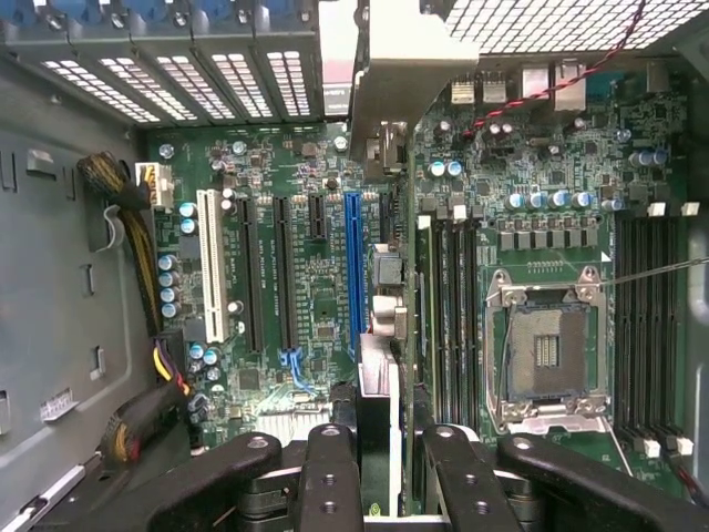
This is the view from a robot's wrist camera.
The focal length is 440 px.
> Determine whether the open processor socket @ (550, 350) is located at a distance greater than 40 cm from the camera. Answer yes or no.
no
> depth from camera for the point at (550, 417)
26.4 cm
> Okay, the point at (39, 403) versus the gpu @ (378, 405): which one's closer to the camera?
the gpu @ (378, 405)
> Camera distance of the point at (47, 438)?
16.4 cm
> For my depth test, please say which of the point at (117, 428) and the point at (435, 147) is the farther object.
the point at (435, 147)
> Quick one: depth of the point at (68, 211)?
18.5 cm
